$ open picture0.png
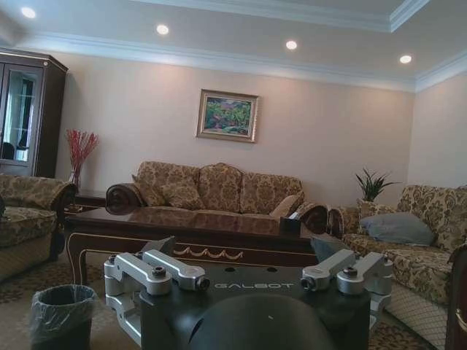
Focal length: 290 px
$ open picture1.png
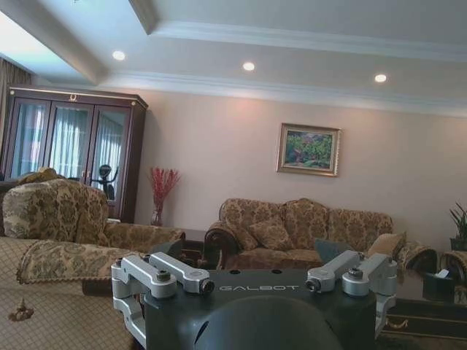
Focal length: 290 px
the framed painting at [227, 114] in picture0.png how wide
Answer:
approximately 0.79 m
